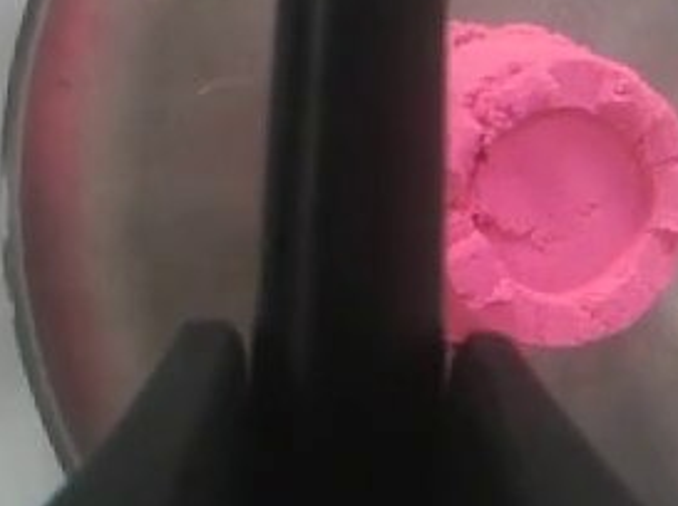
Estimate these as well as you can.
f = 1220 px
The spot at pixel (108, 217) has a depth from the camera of 11 inches.
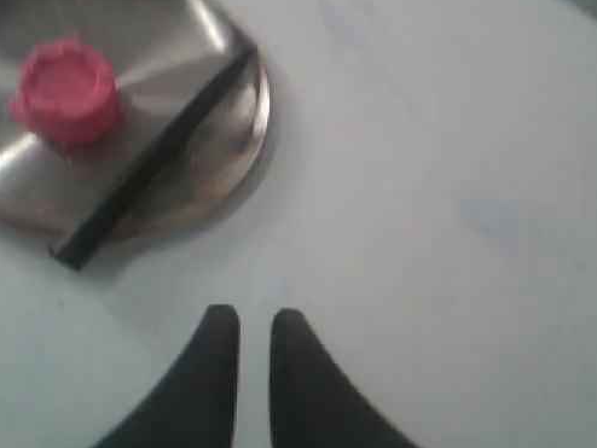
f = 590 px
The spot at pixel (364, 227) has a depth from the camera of 19 inches.
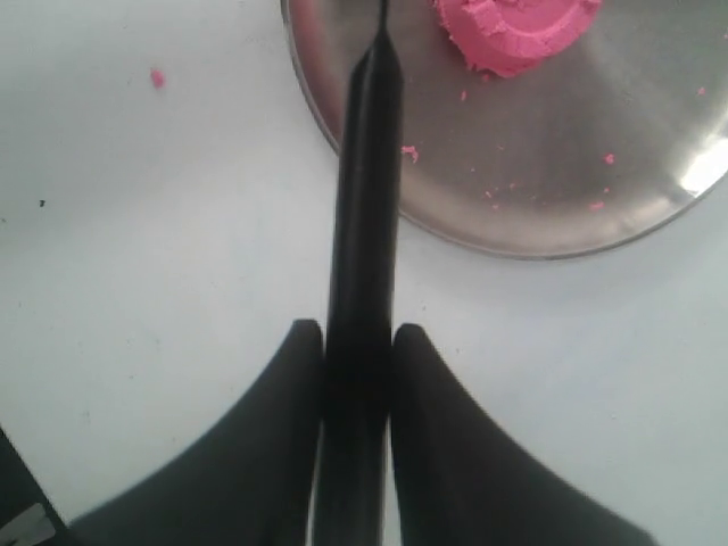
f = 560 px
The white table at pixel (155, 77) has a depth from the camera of 11 inches.
